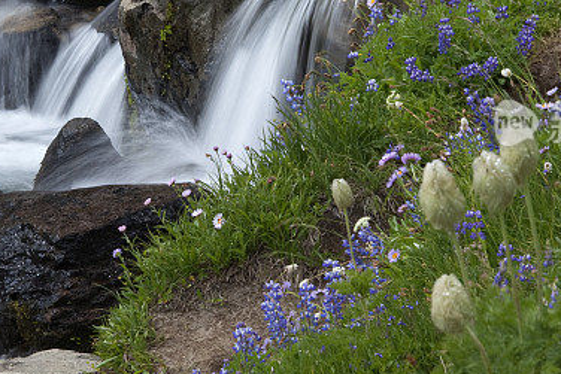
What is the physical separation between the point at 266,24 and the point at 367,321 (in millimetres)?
5557

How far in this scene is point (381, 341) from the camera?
3745mm

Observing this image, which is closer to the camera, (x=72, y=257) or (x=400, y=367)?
(x=400, y=367)

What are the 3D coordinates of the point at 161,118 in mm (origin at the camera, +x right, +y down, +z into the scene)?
(-1065, -616, 9973)

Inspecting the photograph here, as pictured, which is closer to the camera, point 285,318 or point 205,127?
point 285,318

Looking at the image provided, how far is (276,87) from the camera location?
28.4ft

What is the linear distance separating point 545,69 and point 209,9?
459 centimetres

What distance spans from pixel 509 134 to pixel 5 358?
535 centimetres

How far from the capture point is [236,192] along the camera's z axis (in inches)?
216

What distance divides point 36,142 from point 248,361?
7488mm

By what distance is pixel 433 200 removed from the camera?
2.27 metres

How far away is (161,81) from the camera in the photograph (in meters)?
9.91

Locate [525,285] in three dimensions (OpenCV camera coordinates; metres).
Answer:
(0.73, 0.29, 3.40)

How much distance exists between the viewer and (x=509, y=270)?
8.02 feet

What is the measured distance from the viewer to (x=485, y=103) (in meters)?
4.73

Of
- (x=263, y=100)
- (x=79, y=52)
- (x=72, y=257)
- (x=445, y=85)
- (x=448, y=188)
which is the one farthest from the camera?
(x=79, y=52)

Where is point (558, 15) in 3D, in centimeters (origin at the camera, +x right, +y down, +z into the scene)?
(137, -85, 555)

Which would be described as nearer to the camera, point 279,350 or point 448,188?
point 448,188

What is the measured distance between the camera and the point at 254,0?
938cm

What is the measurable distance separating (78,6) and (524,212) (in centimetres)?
970

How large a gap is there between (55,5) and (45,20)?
77 cm

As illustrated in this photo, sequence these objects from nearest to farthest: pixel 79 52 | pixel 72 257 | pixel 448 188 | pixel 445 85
pixel 448 188, pixel 445 85, pixel 72 257, pixel 79 52

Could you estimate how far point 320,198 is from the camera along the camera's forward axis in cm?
541
